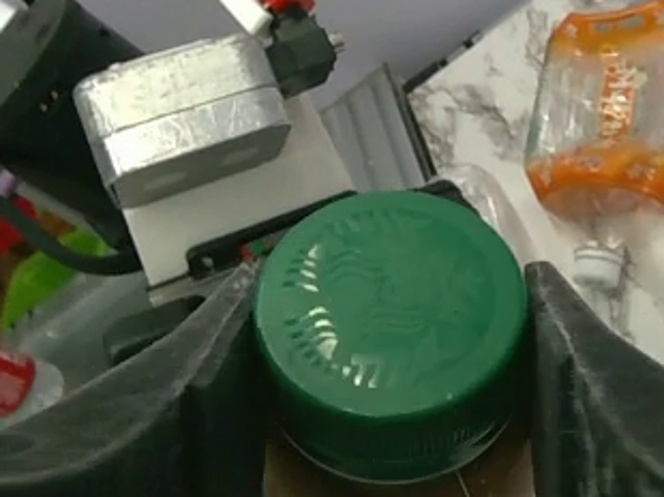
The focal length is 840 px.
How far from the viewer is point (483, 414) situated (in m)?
0.108

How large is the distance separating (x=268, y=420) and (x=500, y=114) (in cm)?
60.5

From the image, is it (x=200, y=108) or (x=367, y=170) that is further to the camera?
(x=367, y=170)

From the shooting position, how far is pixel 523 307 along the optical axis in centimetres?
11.3

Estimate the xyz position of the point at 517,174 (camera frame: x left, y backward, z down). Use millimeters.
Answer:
(-141, -624, -56)

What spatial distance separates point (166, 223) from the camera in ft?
0.715

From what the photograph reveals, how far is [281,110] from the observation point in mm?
189

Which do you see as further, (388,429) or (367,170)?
(367,170)

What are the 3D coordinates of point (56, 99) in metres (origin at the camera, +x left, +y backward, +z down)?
(0.079, -0.251, -0.043)

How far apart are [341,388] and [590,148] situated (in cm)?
45.7

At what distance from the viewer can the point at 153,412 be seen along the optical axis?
8.8 centimetres

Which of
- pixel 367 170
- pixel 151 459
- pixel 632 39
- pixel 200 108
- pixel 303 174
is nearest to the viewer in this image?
pixel 151 459

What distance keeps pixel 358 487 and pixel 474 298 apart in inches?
1.16

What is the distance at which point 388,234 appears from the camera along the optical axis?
121 mm

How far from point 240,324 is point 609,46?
0.496 meters

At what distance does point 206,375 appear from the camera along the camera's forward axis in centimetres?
9.8

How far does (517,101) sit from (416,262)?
0.573 metres

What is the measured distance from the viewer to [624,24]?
0.536 m

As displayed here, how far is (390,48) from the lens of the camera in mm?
779

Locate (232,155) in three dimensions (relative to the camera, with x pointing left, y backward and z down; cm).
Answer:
(2.3, -19.9, -2.2)

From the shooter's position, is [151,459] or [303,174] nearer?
[151,459]

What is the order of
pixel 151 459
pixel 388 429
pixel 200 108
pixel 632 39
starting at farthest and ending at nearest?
pixel 632 39, pixel 200 108, pixel 388 429, pixel 151 459
